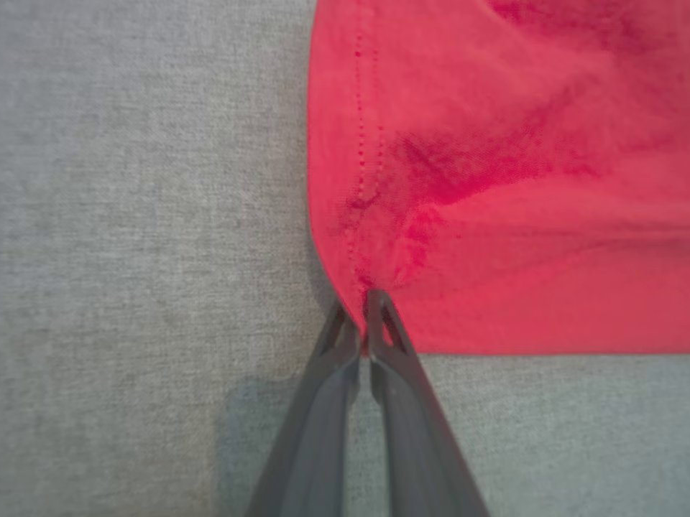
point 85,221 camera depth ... 103 millimeters.
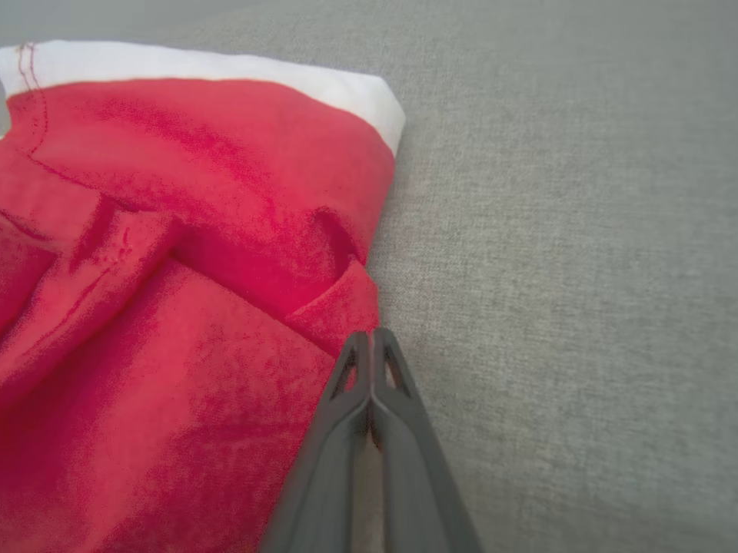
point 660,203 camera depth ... 106 millimeters.
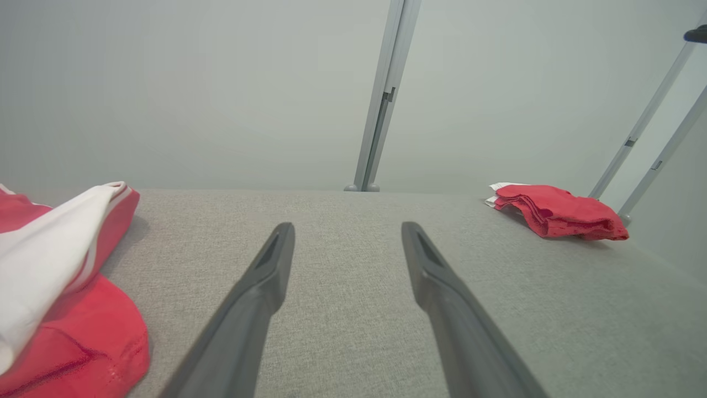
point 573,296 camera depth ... 298 millimeters.
